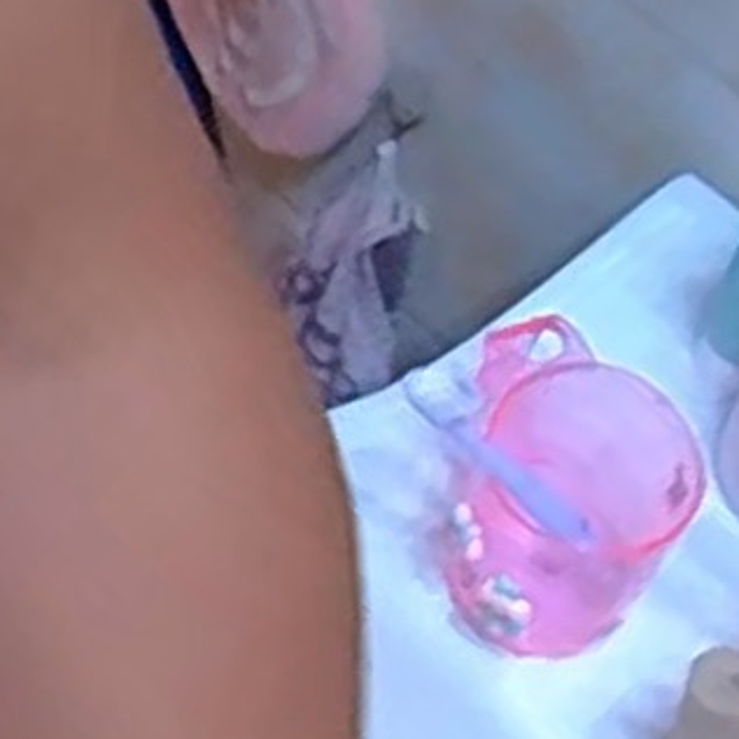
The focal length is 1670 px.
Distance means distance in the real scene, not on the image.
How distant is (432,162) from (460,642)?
327 millimetres

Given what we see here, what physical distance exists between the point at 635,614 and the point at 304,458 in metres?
0.334

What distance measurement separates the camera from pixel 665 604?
1.999 ft

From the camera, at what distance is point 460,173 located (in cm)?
84.1

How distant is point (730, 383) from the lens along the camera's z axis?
2.133 feet

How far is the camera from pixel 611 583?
587 mm

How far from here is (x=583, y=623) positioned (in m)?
0.593

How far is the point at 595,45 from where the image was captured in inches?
28.61

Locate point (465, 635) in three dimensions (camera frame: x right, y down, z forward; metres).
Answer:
(0.034, 0.095, 0.598)

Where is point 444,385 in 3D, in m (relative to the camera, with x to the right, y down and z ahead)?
(0.021, 0.005, 0.484)

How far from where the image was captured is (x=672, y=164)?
2.373 feet

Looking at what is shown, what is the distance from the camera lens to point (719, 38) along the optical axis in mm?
671

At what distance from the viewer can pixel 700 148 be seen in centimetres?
70.5

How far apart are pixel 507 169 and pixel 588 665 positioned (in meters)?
0.289

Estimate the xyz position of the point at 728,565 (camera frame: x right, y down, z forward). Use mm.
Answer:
(132, 73, 625)
